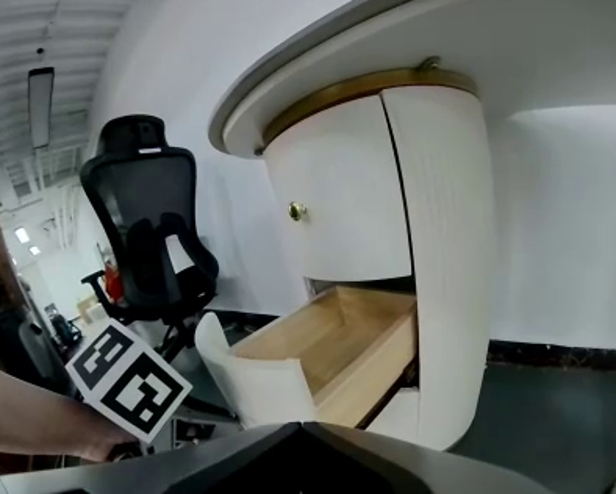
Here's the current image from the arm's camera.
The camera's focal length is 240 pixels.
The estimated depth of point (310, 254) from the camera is 13.6 inches.
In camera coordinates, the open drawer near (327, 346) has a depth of 17.8 inches.
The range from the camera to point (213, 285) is 40.7 inches.
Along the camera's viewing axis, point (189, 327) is 43.4 inches out.
